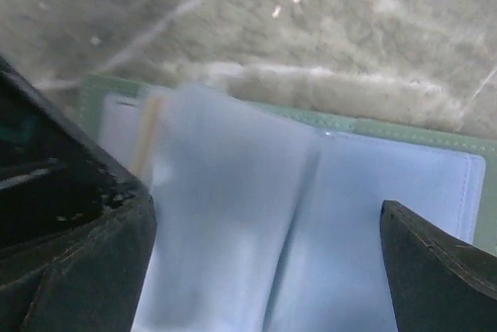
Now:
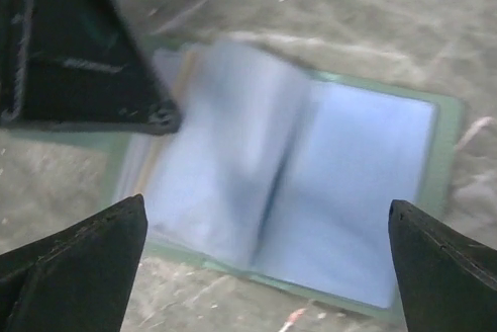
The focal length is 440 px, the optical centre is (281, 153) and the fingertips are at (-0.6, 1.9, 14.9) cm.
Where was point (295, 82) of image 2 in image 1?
[293, 140]
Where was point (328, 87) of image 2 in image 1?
[339, 138]
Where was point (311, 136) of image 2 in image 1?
[320, 204]
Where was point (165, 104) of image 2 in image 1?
[121, 188]
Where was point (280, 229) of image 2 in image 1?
[288, 319]
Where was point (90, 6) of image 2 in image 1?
out of view
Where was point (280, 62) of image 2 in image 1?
[270, 115]
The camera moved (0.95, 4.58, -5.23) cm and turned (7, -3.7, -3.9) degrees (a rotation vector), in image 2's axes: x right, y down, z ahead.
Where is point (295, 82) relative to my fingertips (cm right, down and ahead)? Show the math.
In image 1: (293, 140)
Lens distortion: small
With the camera's turn undone = (293, 140) rotated by (-7, 3.7, 3.9) degrees = (321, 196)
Shift in y = 196 - 82 = 114 px
Pixels from centre = 196 - 153 = 43 px
Depth = (focal length * move down - pixels from centre * move ahead) / shift = (440 * 4.58 - 43 * (-5.23)) / 114 = (2015.2 - (-224.89)) / 114 = 2240.09 / 114 = 19.6 cm
Right of the camera = (x - centre x) * depth / focal length = (295 - 281) * 19.6 / 440 = 0.6 cm
Down from the camera = (y - centre y) * depth / focal length = (82 - 153) * 19.6 / 440 = -3.2 cm
From the fingertips = (right, down, depth) - fingertips = (0.6, -3.2, 19.6) - (-0.6, 1.9, 14.9) = (1.2, -5.1, 4.7) cm
Between the fingers? no
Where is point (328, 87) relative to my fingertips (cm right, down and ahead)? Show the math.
In image 1: (339, 138)
Lens distortion: small
With the camera's turn undone = (339, 138) rotated by (-7, 3.7, 3.9) degrees = (368, 197)
Shift in y = 197 - 87 = 110 px
Pixels from centre = 197 - 153 = 44 px
Depth = (focal length * move down - pixels from centre * move ahead) / shift = (440 * 4.58 - 44 * (-5.23)) / 110 = (2015.2 - (-230.12)) / 110 = 2245.32 / 110 = 20.4 cm
Right of the camera = (x - centre x) * depth / focal length = (328 - 281) * 20.4 / 440 = 2.2 cm
Down from the camera = (y - centre y) * depth / focal length = (87 - 153) * 20.4 / 440 = -3.1 cm
From the fingertips = (right, down, depth) - fingertips = (2.2, -3.1, 20.4) - (-0.6, 1.9, 14.9) = (2.8, -5.0, 5.5) cm
Between the fingers? no
